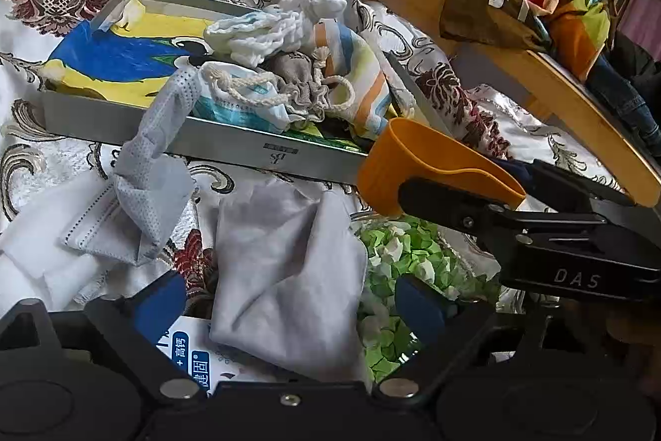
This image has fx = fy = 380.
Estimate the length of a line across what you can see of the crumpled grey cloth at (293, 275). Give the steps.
True size: about 6.3 cm
Endpoints: (219, 275), (365, 276)
Size in the image = sqrt((365 - 219)^2 + (276 - 275)^2) = 146 px
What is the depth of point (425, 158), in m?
0.195
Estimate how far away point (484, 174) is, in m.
0.176
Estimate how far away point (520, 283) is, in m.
0.112
